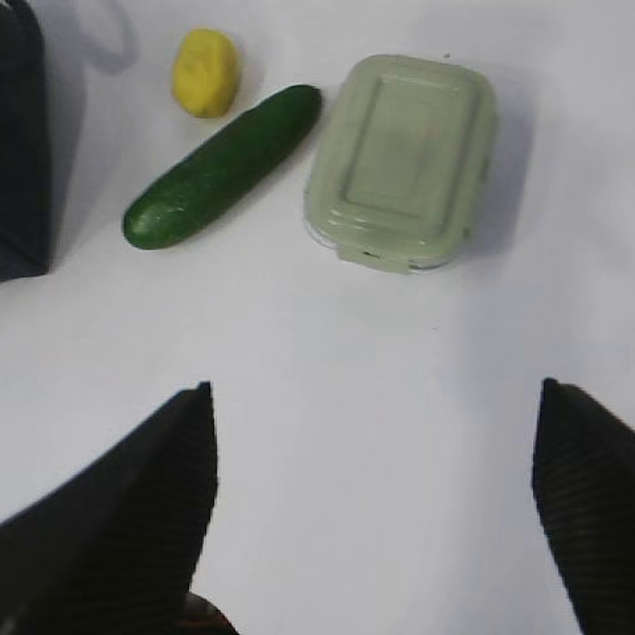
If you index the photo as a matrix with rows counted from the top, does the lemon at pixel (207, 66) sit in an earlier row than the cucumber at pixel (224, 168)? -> yes
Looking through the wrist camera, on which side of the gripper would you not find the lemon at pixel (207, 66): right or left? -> right
